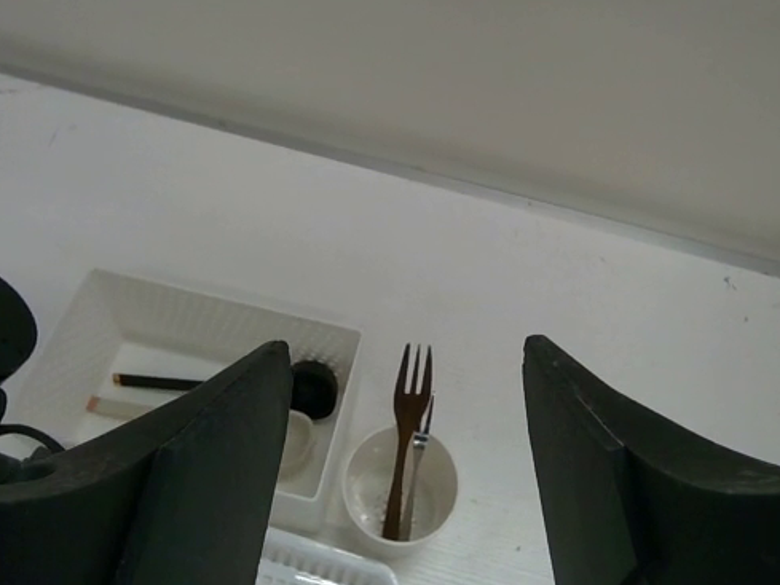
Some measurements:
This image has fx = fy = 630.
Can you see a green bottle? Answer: nope
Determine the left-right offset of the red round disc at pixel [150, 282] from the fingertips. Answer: no red round disc visible
